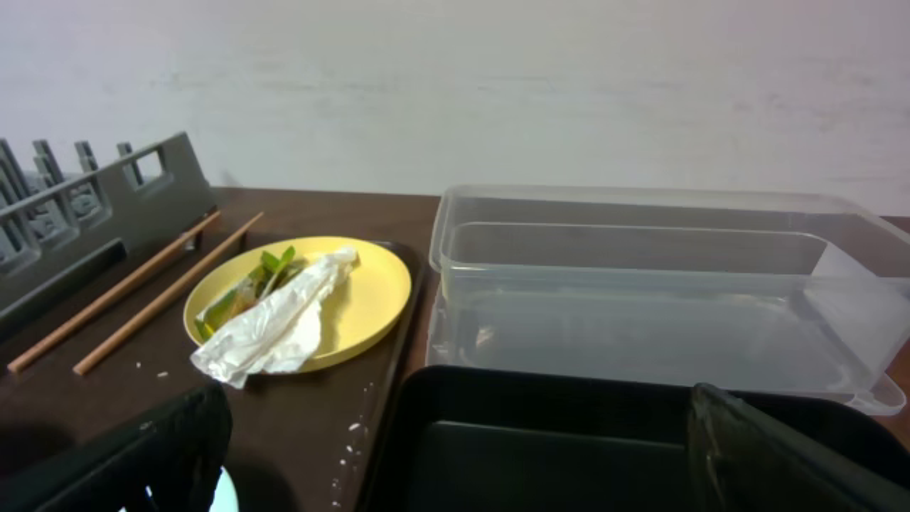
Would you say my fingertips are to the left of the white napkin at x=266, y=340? no
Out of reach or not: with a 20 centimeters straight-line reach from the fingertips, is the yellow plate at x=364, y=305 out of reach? yes
